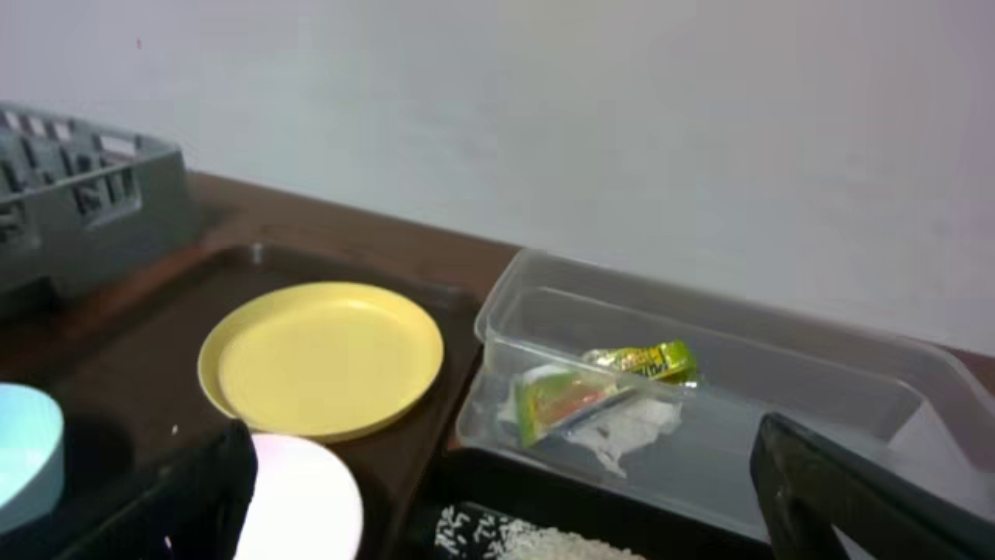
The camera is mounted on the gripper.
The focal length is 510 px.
Please estimate the fingertips' distance from the pale yellow plate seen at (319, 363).
The pale yellow plate is 346 mm away.
How far is the white bowl seen at (302, 526) laterally from where the fingertips are?
Around 105 mm left.
gripper to the blue bowl seen at (33, 475): go left or go right?
Should be left.
Find the gripper-frame vertical offset from the pointing axis to the white bowl seen at (302, 526).
167 mm down.
